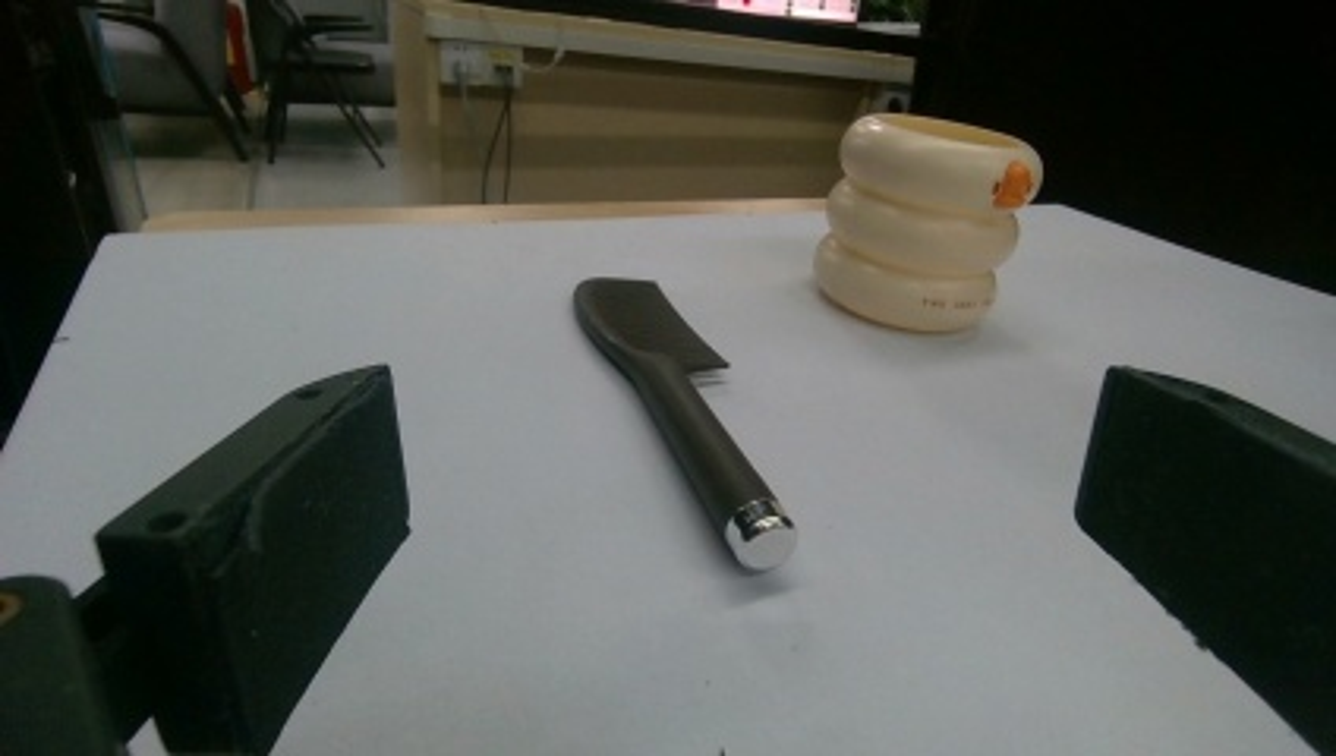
The width of the cream ribbed holder is 96 millimetres.
In camera coordinates, the cream ribbed holder has a depth of 326 millimetres.
